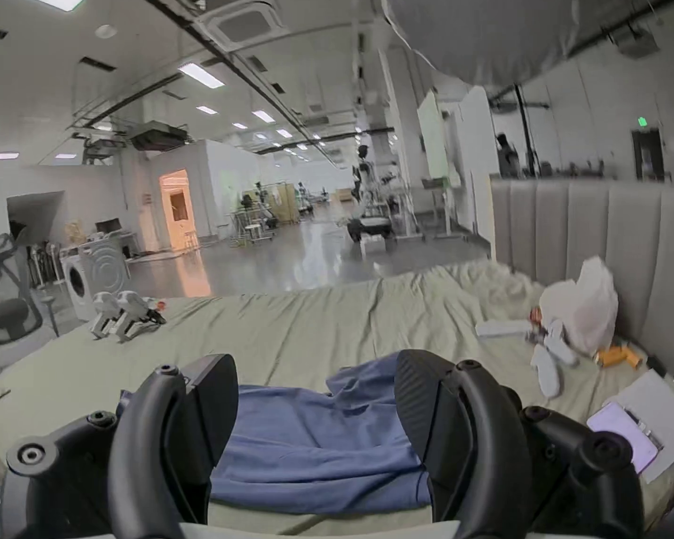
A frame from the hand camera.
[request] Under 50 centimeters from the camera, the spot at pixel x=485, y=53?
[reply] no
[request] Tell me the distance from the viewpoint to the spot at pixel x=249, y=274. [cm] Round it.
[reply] roughly 359 centimeters
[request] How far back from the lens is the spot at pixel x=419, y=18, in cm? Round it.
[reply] roughly 74 centimeters
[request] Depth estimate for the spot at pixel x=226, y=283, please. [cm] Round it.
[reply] roughly 337 centimeters
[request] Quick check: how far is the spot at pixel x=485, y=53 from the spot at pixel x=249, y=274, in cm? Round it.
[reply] roughly 352 centimeters
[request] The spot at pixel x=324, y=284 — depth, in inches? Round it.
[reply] roughly 112 inches
